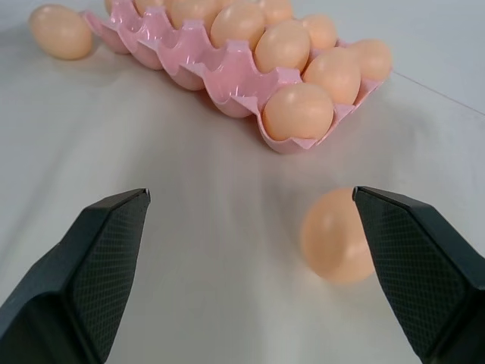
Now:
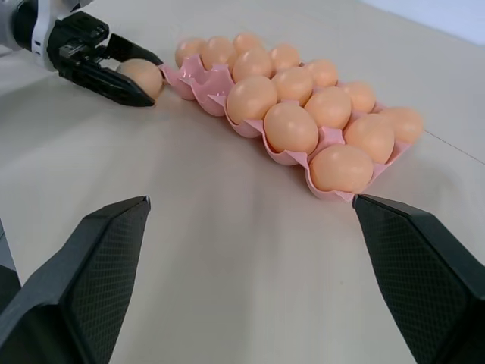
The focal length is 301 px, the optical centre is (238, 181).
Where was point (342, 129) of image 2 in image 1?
[300, 70]
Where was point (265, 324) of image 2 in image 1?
[213, 304]
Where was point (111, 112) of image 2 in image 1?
[31, 74]
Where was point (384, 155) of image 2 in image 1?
[350, 96]
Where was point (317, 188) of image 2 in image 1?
[272, 138]
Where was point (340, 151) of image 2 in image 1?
[296, 91]
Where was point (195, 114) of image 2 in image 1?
[134, 71]
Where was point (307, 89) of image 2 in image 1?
[258, 27]
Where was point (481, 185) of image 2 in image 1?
[458, 126]
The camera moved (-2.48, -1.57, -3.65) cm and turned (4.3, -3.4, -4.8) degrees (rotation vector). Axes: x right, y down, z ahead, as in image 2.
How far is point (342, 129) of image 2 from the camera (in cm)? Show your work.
Match in image 1: (300, 70)
Lens distortion: small
Without the rotation = (300, 70) rotated by (-4.3, 3.4, 4.8) degrees = (325, 100)
Disparity in y = 100 - 129 = -29 px
Pixels from centre = 100 - 181 = -81 px
Depth = (focal length * move down - pixels from centre * move ahead) / disparity = (301 * (-1.57) - (-81) * (-3.65)) / (-29) = (-472.57 - 295.65) / (-29) = -768.22 / (-29) = 26.5 cm
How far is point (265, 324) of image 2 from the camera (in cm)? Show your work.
Match in image 1: (213, 304)
Lens distortion: small
Without the rotation = (213, 304) rotated by (-4.3, 3.4, 4.8) degrees = (219, 329)
Disparity in x = 219 - 265 = -46 px
Pixels from centre = 219 - 238 = -19 px
Depth = (focal length * move right - pixels from centre * move ahead) / disparity = (301 * (-2.48) - (-19) * (-3.65)) / (-46) = (-746.48 - 69.35) / (-46) = -815.83 / (-46) = 17.7 cm
